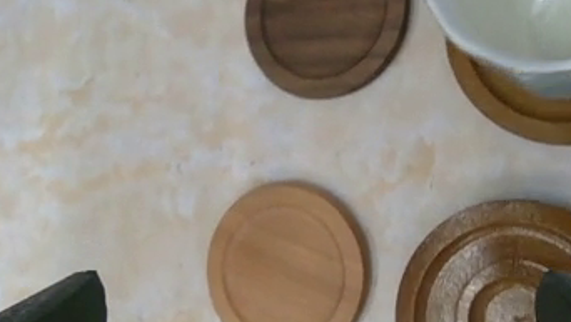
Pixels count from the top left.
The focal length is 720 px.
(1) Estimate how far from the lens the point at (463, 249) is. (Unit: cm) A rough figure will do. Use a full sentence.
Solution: The estimated depth of the point at (463, 249) from the camera is 33 cm.
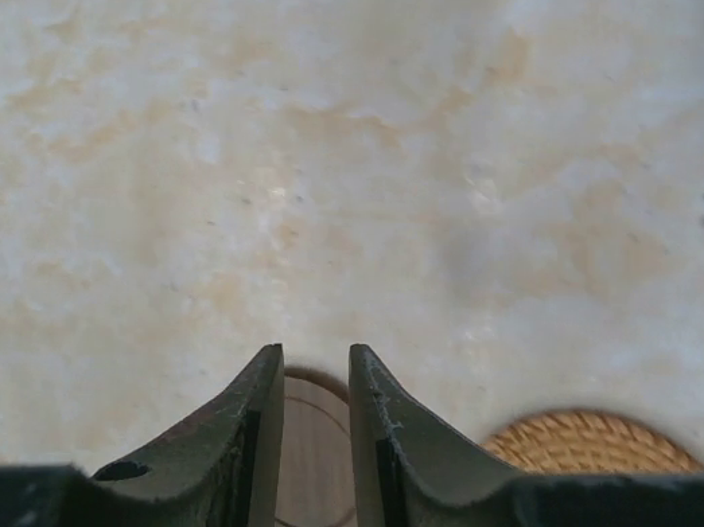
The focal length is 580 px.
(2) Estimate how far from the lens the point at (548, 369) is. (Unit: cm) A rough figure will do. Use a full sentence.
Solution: The estimated depth of the point at (548, 369) from the camera is 23 cm.
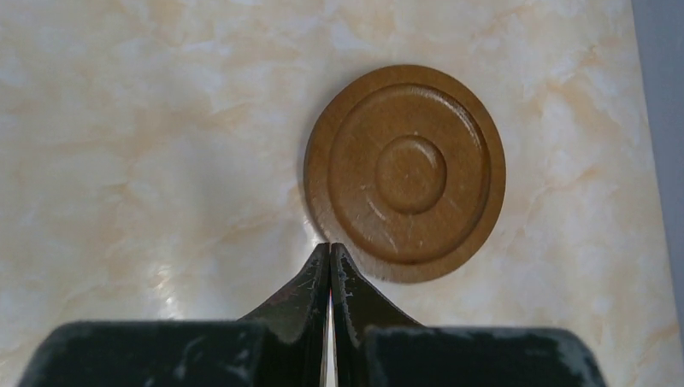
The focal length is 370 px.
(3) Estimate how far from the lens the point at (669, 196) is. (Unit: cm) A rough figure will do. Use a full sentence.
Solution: The estimated depth of the point at (669, 196) from the camera is 26 cm.
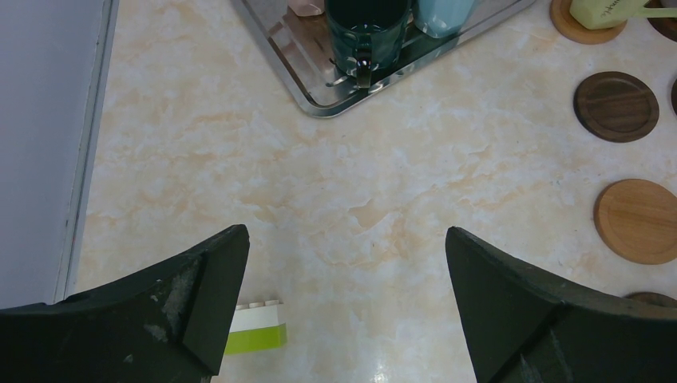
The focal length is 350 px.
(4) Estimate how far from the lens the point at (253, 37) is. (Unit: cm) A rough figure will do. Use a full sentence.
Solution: The estimated depth of the point at (253, 37) from the camera is 45 cm.
